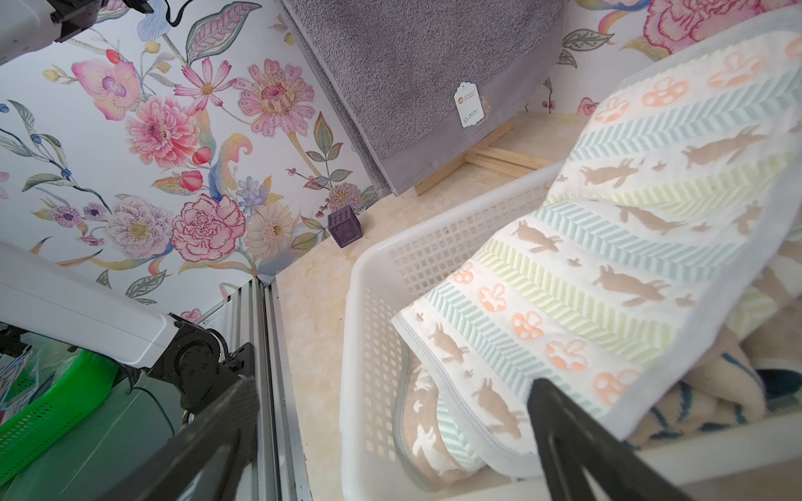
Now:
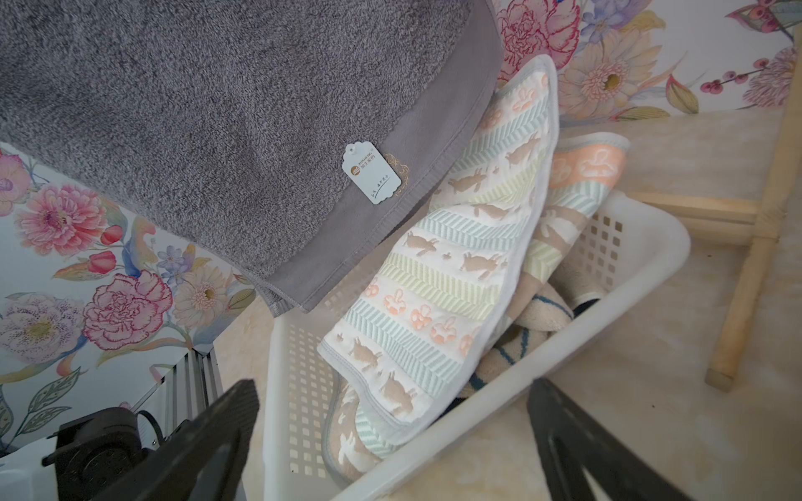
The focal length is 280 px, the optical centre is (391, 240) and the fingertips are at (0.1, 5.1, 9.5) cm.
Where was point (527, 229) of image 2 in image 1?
[743, 265]
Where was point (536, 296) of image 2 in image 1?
[723, 354]
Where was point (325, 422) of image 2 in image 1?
[396, 401]
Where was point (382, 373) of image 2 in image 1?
[473, 374]
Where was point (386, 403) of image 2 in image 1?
[481, 414]
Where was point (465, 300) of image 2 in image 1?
[599, 325]
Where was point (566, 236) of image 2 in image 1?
[790, 285]
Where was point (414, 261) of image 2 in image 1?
[524, 257]
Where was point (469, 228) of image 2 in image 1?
[609, 234]
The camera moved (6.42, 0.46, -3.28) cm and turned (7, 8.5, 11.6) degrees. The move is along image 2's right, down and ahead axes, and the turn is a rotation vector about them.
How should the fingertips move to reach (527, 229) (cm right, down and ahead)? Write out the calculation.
Match in image 1: (743, 265)
Lens distortion: small
With the camera's turn undone = (743, 265) rotated by (-7, -8.5, -11.6) degrees = (654, 236)
Shift in x = 654 − 527 = 127 px
Pixels from centre = 654 − 391 = 263 px
Depth = (focal length × move right − pixels from centre × move ahead) / shift = (280 × 6.42 − 263 × (-3.28)) / 127 = (1797.6 − (-862.64)) / 127 = 2660.24 / 127 = 20.9 cm
Right of the camera = (x − centre x) × depth / focal length = (527 − 391) × 20.9 / 280 = 10.2 cm
Down from the camera = (y − centre y) × depth / focal length = (229 − 240) × 20.9 / 280 = -0.8 cm
From the fingertips = (right, down, depth) − fingertips = (10.2, -0.8, 20.9) − (0.1, 5.1, 9.5) = (10.1, -5.9, 11.4) cm
Between the fingers? no
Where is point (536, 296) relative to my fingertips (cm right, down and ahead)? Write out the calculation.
Match in image 1: (723, 354)
Lens distortion: small
With the camera's turn undone = (723, 354) rotated by (-7, -8.5, -11.6) degrees = (664, 316)
Shift in x = 664 − 536 = 128 px
Pixels from centre = 664 − 391 = 273 px
Depth = (focal length × move right − pixels from centre × move ahead) / shift = (280 × 6.42 − 273 × (-3.28)) / 128 = (1797.6 − (-895.44)) / 128 = 2693.04 / 128 = 21.0 cm
Right of the camera ≈ 10.8 cm
Down from the camera ≈ 3.9 cm
From the fingertips = (right, down, depth) − fingertips = (10.8, 3.9, 21.0) − (0.1, 5.1, 9.5) = (10.7, -1.2, 11.5) cm
Between the fingers? no
